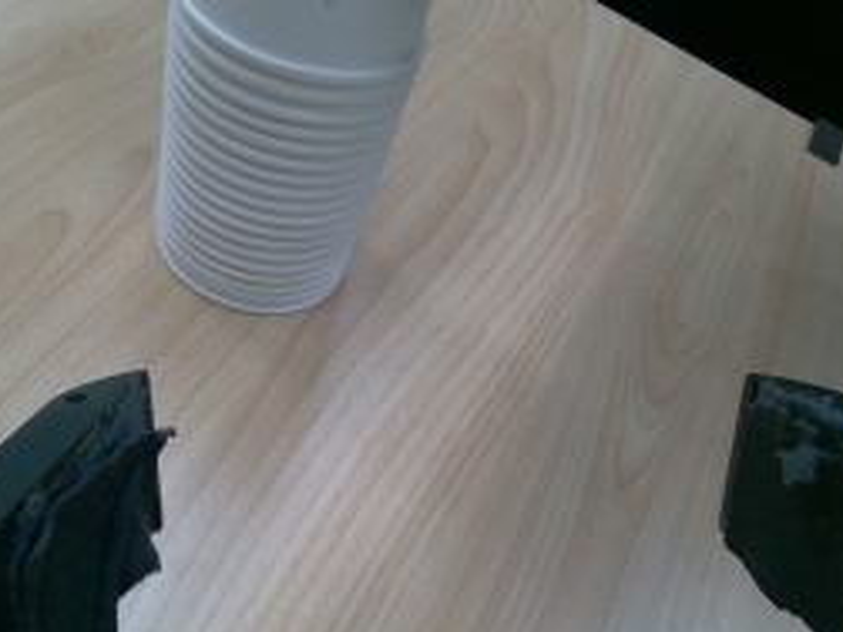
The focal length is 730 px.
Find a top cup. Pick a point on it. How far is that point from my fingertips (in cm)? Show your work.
Where the fingertips would meet: at (433, 416), depth ≈ 11.2 cm
Top cup: at (330, 38), depth ≈ 18.0 cm
Ahead = object depth - fingertip depth = 18.0 - 11.2 = 6.8 cm
Right of the fingertips ≈ -1.9 cm
Down from the fingertips ≈ -9.2 cm
Straight-line distance = √(ahead² + right² + down²) = √(6.8² + (-1.9)² + (-9.2)²) = 11.6 cm
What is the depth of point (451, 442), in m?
0.25
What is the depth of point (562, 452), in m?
0.26
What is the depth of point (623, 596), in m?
0.24
